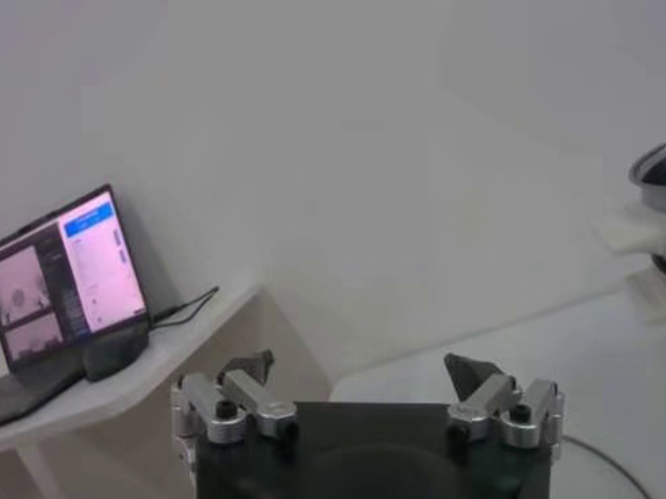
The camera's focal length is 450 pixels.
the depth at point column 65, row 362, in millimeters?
671 millimeters

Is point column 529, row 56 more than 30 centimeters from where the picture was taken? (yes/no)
yes

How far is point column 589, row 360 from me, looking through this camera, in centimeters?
51 centimeters

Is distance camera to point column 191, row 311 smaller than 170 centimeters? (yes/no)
yes

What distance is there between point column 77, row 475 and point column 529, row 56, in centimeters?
119 centimeters

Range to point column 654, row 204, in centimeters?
32 centimeters

